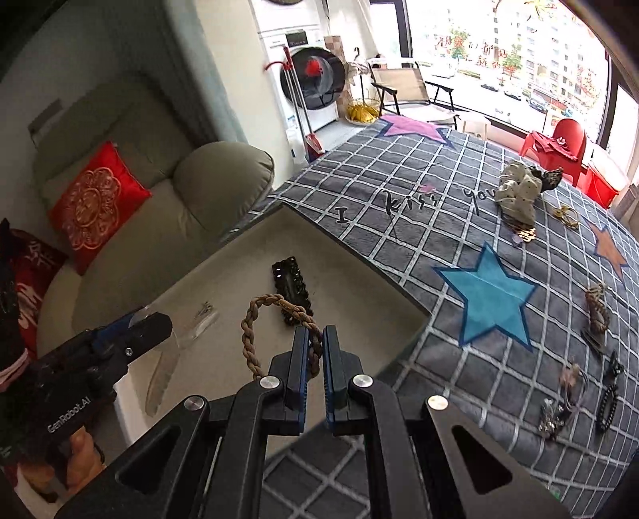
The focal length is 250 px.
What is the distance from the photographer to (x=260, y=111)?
936 mm

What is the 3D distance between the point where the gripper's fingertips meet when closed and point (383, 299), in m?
0.10

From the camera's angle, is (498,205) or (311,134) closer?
(498,205)

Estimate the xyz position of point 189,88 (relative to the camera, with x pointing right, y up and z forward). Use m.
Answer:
(-0.451, 0.675, 0.622)

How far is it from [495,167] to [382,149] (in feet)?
0.72

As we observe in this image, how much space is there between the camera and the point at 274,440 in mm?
166

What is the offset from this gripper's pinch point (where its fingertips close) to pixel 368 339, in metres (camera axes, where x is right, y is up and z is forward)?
(0.046, -0.021, 0.073)

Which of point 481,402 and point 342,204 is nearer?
point 481,402

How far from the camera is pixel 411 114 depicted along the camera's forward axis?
1.16 meters

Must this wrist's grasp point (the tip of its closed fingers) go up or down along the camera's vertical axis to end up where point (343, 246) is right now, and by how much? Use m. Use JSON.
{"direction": "up", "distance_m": 0.061}

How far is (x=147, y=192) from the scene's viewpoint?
0.68m

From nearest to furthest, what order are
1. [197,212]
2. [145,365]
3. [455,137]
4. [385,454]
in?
[385,454], [145,365], [455,137], [197,212]

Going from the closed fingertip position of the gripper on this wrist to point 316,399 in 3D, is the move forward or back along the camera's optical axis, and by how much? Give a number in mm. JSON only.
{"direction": "forward", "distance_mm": 53}

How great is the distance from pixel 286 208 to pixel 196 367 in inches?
8.00

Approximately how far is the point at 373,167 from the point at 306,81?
148.7 centimetres

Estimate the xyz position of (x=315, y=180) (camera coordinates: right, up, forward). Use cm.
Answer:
(0.4, 14.2, 35.8)

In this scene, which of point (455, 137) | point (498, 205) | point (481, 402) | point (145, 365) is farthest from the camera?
point (455, 137)

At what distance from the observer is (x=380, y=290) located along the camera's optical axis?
0.688 feet

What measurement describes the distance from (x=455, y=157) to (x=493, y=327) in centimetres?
31.9

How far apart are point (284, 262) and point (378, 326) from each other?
0.394 feet

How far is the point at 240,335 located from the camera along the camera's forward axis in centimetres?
22.8

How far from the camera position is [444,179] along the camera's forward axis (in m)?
0.32

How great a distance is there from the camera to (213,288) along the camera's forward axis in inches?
10.45

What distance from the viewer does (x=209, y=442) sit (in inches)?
2.38

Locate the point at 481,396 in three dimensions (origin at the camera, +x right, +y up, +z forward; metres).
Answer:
(0.144, -0.105, 0.153)

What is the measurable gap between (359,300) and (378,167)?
24.2cm
